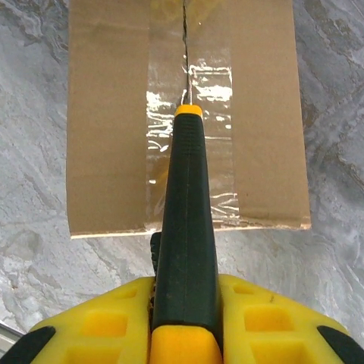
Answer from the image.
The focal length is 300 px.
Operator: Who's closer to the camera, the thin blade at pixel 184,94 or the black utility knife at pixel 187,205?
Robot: The black utility knife
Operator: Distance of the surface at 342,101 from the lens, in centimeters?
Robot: Around 37.3 centimeters
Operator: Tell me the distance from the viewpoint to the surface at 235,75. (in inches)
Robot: Around 6.4 inches
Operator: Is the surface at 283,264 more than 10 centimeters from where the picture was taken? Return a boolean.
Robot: True
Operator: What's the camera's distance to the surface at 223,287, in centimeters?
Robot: Around 7.8 centimeters
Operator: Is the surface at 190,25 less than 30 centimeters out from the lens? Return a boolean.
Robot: True
